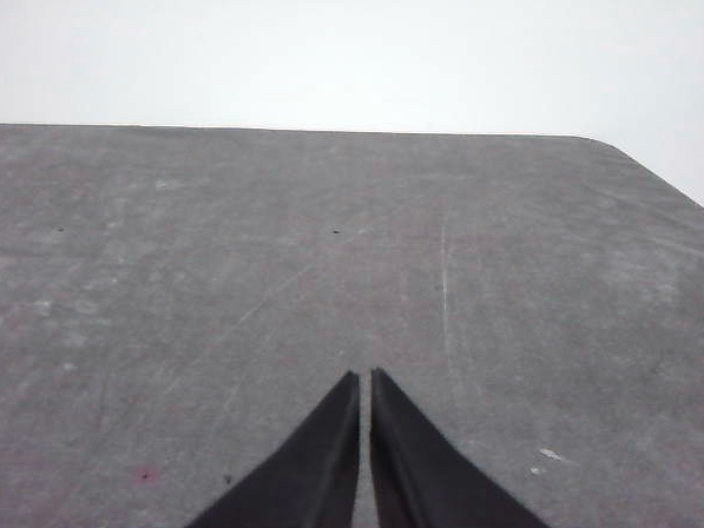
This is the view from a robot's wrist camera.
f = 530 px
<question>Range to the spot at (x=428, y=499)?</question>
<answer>approximately 7.3 cm</answer>
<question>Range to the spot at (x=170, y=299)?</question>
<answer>approximately 36.5 cm</answer>
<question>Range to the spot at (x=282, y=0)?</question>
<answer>approximately 61.2 cm</answer>
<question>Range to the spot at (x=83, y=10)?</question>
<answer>approximately 61.1 cm</answer>
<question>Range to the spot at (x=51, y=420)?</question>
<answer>approximately 27.2 cm</answer>
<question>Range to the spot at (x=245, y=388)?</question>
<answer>approximately 29.5 cm</answer>
